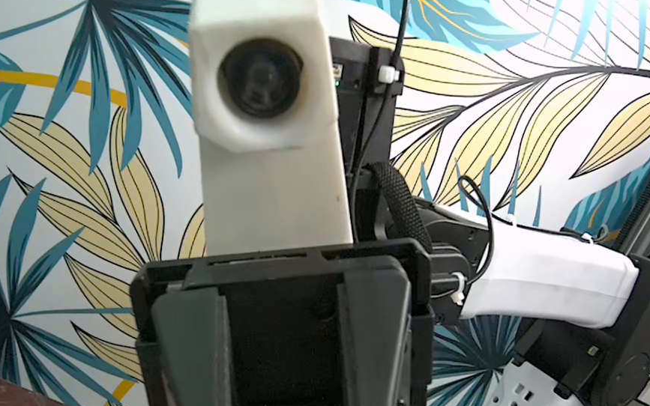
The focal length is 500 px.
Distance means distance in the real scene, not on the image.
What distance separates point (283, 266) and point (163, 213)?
551 mm

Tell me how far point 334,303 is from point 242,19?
7.9 centimetres

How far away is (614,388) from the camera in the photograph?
39.9 cm

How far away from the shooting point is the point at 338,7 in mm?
670

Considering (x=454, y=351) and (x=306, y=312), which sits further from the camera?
(x=454, y=351)

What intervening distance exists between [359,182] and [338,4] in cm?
46.5

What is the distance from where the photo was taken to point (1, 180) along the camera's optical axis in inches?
25.67

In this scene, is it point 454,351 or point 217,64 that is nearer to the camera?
point 217,64

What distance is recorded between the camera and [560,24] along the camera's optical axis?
0.70 m

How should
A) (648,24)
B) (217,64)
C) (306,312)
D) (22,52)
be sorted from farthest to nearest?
(648,24)
(22,52)
(306,312)
(217,64)

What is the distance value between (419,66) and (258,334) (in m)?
0.58

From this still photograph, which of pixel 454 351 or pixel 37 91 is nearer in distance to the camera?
pixel 37 91

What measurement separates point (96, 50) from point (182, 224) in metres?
0.22

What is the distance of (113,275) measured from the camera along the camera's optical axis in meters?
0.67

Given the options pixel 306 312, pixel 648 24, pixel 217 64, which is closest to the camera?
pixel 217 64

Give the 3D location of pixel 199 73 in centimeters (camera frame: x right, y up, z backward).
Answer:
(-3.0, 2.8, -12.6)

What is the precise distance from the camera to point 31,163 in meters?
0.65

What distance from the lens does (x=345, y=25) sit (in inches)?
26.51

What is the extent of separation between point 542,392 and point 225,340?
36.8 centimetres

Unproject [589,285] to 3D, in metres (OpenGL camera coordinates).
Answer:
(0.194, -0.059, -0.375)

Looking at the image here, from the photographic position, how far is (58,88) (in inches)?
25.62

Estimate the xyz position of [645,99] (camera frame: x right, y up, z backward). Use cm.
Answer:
(42.8, 12.1, -73.0)

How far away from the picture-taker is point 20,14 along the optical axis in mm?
642
